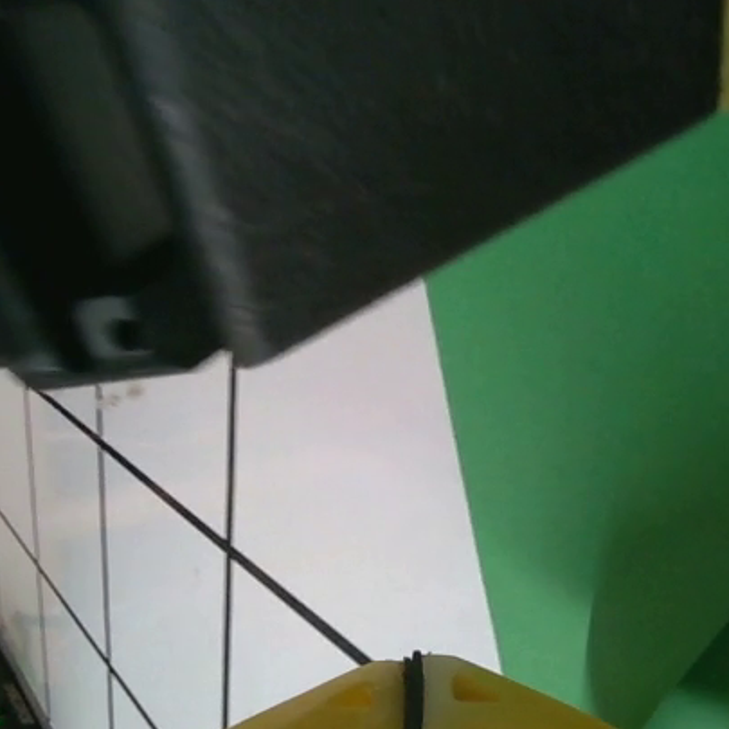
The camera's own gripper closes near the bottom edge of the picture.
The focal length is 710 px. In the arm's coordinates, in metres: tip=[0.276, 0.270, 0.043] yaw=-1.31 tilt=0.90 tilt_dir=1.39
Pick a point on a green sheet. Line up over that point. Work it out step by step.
Green sheet: at (677, 357)
Going straight down, the gripper lands at: (563, 634)
Offset right in the image ≈ 0.019 m
Offset up in the image ≈ 0.045 m
Image right, in the arm's axes = (cos(yaw), sin(yaw)) = (cos(-1.31), sin(-1.31)) = (0.258, -0.966)
Image up, in the arm's axes = (-sin(yaw), cos(yaw)) = (0.966, 0.258)
Move = offset right × image right + offset up × image up = 0.019 × (0.258, -0.966) + 0.045 × (0.966, 0.258) = (0.048, -0.007) m
Target = tip + move = (0.276, 0.270) + (0.048, -0.007) = (0.324, 0.263) m
Length of the move = √(0.048² + (-0.007)²) = 0.049 m
Lined up before moving (within 0.02 m)? 0.049 ≥ 0.02, so no
